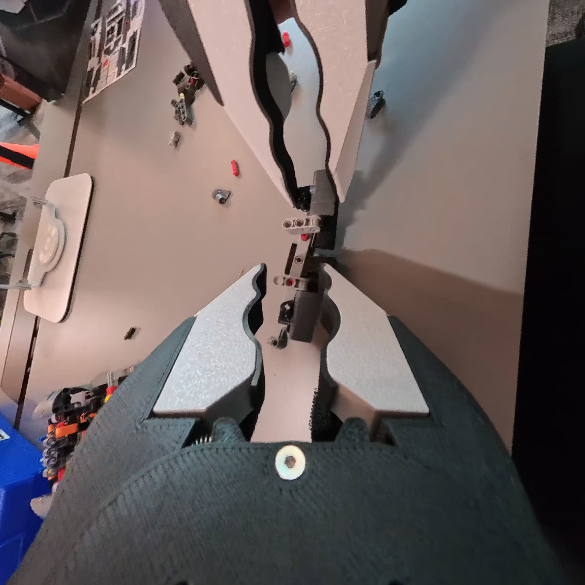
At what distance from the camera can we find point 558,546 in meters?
0.110

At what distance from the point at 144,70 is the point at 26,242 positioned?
392 mm

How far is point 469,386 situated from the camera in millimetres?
131

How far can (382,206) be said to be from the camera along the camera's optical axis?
0.164 meters

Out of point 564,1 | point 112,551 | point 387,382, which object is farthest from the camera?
point 564,1

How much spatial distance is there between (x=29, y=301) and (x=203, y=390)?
53.9cm

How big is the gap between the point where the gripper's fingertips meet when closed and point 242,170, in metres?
0.131

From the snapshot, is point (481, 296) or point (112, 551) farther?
point (481, 296)

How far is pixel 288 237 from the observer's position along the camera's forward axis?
0.639ft

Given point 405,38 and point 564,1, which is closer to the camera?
point 405,38

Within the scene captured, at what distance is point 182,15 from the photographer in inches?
4.07

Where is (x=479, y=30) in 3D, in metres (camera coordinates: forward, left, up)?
(0.149, -0.113, 0.159)

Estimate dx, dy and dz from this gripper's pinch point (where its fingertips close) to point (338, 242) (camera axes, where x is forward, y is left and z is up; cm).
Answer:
(2.3, -3.3, 2.0)

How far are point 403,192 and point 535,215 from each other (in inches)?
2.66

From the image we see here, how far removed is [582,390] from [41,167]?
2.506 ft

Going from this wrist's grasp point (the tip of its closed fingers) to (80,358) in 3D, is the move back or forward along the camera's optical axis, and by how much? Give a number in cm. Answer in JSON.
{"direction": "forward", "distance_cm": 16.9}

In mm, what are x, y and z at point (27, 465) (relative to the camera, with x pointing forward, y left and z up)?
(302, 326, -212)

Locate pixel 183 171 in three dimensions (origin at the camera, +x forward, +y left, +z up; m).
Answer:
(0.266, 0.118, 0.131)

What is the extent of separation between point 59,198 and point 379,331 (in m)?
0.548

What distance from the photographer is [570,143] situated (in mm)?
124

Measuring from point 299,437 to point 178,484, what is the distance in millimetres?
144

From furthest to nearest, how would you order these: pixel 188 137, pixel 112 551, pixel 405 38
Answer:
pixel 188 137, pixel 405 38, pixel 112 551

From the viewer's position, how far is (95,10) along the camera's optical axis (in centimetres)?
43.5

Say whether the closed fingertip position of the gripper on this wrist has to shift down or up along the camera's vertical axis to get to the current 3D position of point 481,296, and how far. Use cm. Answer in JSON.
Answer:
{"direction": "down", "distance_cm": 1.8}

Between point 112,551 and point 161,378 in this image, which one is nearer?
point 112,551

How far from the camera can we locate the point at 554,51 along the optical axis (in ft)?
0.436

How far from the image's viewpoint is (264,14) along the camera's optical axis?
106mm
